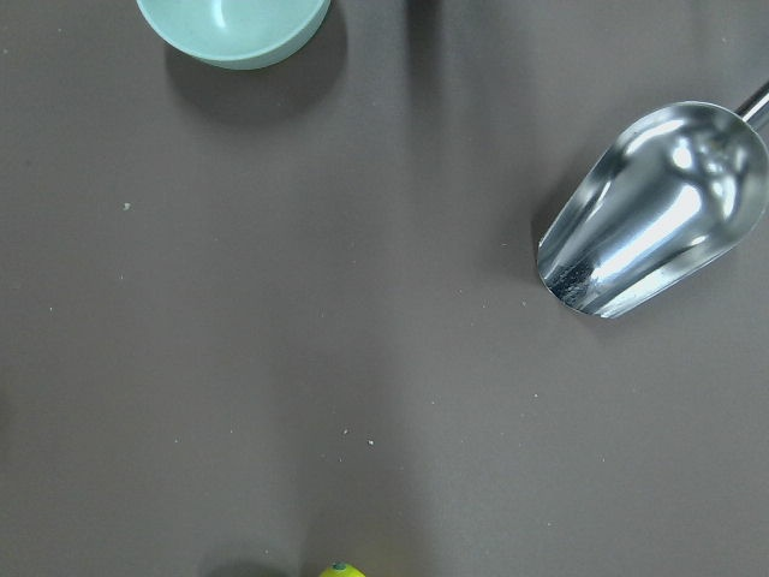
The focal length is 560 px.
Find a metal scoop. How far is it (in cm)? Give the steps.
Location: (677, 191)
Opposite edges: (623, 131), (706, 263)
Apparent span = √((706 − 623)² + (263 − 131)²) = 156 px
Real span ≈ 10.0 cm
Distance from the camera = focal length × real span ÷ apparent span = 560 × 10.0 ÷ 156 = 35.9 cm
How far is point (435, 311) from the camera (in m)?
0.39
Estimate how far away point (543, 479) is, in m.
0.38
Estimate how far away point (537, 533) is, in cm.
38.0
